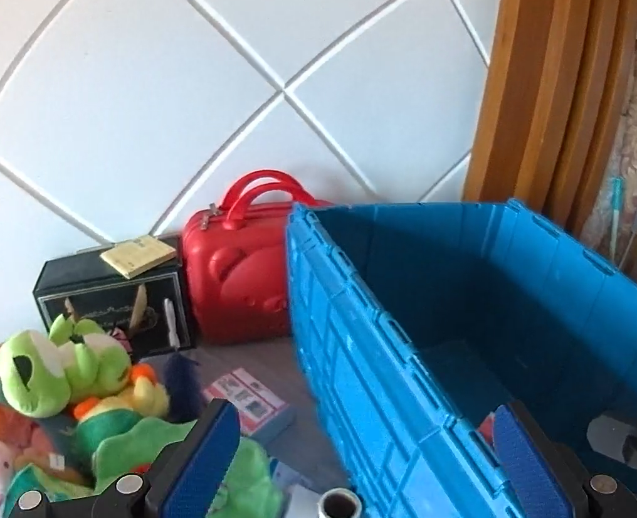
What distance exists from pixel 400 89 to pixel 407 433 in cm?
70.3

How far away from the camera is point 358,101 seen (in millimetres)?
727

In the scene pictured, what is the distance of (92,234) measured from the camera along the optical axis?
2.113 ft

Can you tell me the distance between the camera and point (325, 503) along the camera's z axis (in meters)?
0.359

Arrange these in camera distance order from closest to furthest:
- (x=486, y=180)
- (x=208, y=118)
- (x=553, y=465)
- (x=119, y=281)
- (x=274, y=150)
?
1. (x=553, y=465)
2. (x=119, y=281)
3. (x=208, y=118)
4. (x=274, y=150)
5. (x=486, y=180)

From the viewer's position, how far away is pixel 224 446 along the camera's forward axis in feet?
0.335

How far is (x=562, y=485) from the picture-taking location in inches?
2.45

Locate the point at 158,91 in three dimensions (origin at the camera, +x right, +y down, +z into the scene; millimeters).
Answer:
(-279, -288, 579)

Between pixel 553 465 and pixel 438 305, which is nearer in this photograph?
pixel 553 465

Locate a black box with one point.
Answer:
(112, 297)

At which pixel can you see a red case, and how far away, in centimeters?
[237,272], 61.3 centimeters

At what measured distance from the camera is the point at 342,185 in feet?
2.657

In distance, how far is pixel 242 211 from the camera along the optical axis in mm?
610

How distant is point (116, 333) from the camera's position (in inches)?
22.66

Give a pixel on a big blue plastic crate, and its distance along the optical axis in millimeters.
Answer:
(407,435), 240 millimeters

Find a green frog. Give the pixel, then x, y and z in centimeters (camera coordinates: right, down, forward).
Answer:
(56, 366), at (-33.2, 12.0, 38.8)

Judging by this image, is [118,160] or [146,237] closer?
[118,160]

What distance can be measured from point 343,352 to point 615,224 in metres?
1.160

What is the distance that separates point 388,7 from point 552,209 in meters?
0.655

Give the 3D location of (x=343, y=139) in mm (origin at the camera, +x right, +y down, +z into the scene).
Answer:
(47, -243, 759)

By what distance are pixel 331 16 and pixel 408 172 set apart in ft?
1.297

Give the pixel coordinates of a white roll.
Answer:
[339,517]
